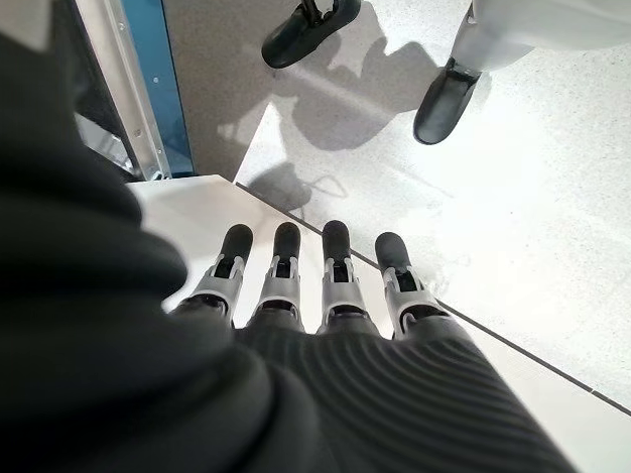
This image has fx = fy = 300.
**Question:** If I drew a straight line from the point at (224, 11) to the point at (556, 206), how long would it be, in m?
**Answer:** Looks like 0.688 meters.

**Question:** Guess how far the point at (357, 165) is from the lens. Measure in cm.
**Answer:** 58.6 centimeters from the camera.

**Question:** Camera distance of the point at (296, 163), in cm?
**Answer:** Somewhere near 60.3 centimeters.

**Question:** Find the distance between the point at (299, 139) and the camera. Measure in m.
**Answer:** Maybe 0.592 meters.

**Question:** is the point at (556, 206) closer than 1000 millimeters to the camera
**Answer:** yep

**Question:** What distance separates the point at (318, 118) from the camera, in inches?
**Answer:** 22.7 inches from the camera.

